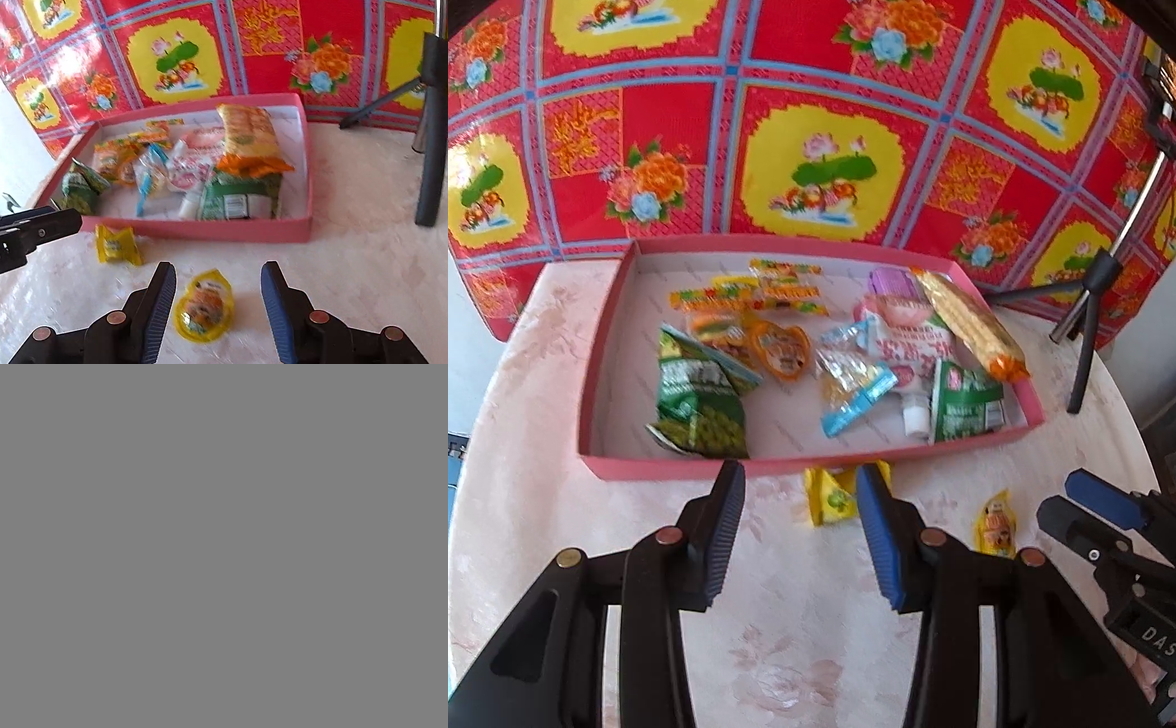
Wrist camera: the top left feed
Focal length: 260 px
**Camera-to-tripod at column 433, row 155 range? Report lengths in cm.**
15.2 centimeters

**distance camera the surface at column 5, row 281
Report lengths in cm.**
19.9 centimeters

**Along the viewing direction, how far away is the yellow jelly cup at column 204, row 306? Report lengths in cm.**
14.2 centimeters

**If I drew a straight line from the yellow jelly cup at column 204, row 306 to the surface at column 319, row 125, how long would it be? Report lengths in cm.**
22.7 centimeters

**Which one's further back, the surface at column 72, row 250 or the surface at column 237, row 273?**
The surface at column 72, row 250

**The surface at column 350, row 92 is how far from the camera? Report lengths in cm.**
24.3 centimeters

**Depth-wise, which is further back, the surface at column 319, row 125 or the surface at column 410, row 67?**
The surface at column 319, row 125

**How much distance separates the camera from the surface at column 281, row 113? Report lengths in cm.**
28.3 centimeters

